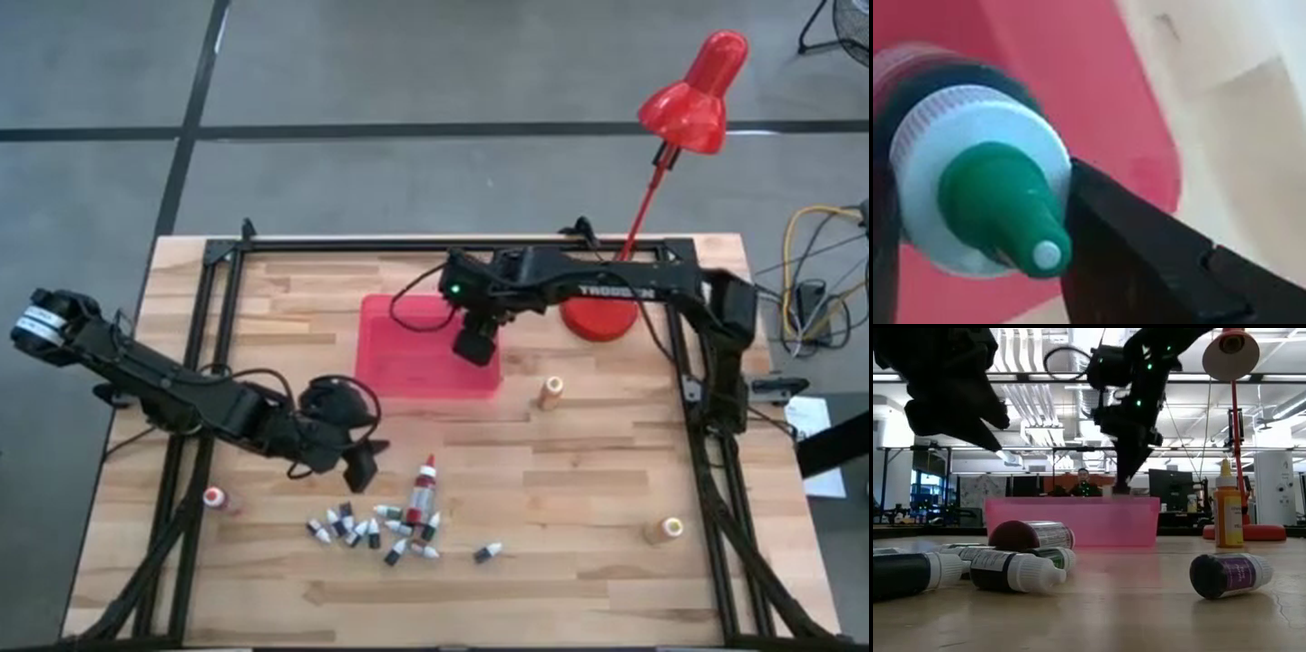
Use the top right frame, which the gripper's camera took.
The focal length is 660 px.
How much farther from the viewer is the point at <935, 104> than the point at <877, 241>, in cm? Return JSON.
Answer: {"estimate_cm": 2.4}
Could you estimate how far the point at <1108, 149> is from the camera, in cm? Return JSON.
Answer: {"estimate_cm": 23.8}
Estimate, in the real 3D scene, the distance from the point at <1058, 56> to the point at <1292, 229>. I need it in cm. Return JSON.
Answer: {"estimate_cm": 11.1}
